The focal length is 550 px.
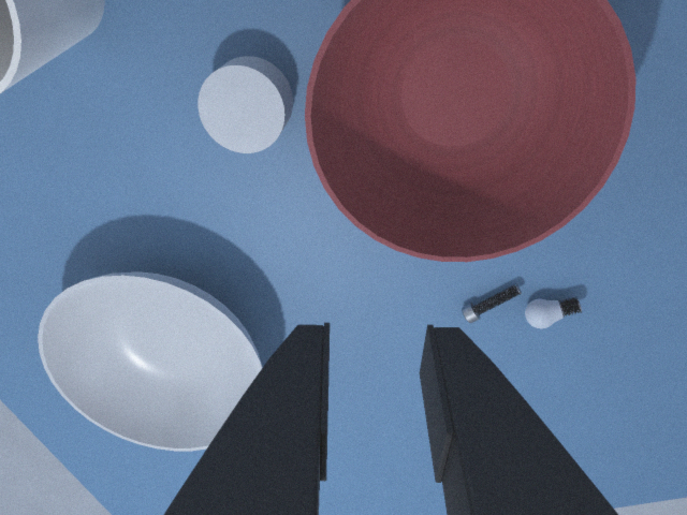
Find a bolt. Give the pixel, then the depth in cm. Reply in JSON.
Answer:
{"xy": [488, 304], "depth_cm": 36.3}

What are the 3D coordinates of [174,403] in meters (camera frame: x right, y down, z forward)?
(-0.134, 0.116, 0.434)

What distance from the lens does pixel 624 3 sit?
0.273 m

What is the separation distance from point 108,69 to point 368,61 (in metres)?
0.154

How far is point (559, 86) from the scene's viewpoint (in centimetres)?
28.1

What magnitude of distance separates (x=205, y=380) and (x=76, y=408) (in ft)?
0.309

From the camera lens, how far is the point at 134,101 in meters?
0.327

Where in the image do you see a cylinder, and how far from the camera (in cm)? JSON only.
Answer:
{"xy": [245, 104], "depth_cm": 29.5}

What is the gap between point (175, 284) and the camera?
341 millimetres

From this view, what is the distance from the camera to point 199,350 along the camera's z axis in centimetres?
41.9

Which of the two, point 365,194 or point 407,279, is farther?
point 407,279

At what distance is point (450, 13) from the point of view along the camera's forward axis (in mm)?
277

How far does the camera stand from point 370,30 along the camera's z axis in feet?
0.886

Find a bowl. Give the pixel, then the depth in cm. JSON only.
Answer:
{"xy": [468, 119], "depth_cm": 30.7}

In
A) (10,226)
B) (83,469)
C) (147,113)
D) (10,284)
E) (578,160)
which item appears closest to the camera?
(578,160)

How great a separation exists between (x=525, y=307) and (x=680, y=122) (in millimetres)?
143

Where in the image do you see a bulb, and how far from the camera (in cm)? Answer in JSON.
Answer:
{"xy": [551, 311], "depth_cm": 35.2}

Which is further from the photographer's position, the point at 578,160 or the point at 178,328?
the point at 178,328

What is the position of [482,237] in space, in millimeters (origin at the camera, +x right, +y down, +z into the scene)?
(76, -11, 298)

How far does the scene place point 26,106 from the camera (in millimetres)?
336

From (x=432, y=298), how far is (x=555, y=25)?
185 millimetres
